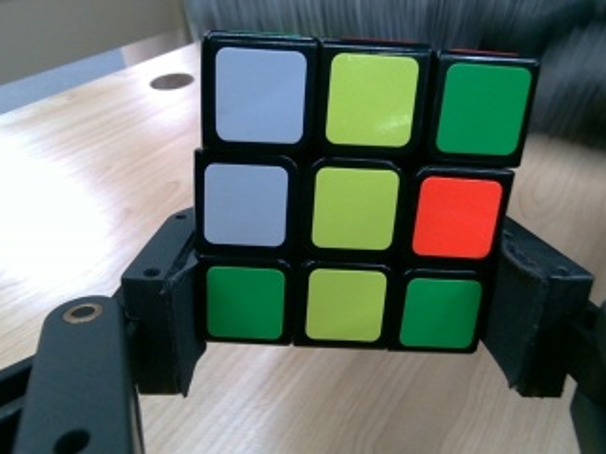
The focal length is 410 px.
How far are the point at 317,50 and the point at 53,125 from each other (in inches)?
15.81

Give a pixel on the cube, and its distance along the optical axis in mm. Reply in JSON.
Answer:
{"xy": [360, 203], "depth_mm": 77}

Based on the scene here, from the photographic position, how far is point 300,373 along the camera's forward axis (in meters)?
0.19

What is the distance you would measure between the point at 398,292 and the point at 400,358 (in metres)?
0.13

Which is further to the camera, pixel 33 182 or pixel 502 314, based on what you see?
pixel 33 182

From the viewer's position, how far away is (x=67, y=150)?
0.35 metres

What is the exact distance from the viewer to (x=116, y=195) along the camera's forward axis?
296 millimetres

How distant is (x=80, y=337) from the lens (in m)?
0.06

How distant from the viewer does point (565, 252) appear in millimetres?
246

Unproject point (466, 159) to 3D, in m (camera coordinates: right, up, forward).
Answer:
(0.030, 0.012, 0.075)

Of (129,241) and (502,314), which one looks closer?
(502,314)

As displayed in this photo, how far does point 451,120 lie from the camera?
73mm

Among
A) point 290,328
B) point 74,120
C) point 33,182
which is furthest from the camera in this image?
point 74,120

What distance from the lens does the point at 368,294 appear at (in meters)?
0.08

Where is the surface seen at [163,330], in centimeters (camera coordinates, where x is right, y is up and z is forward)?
(-2.5, -1.8, 7.2)

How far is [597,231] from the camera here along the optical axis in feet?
0.85

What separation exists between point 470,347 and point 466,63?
0.177 feet

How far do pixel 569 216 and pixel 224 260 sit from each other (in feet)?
0.88
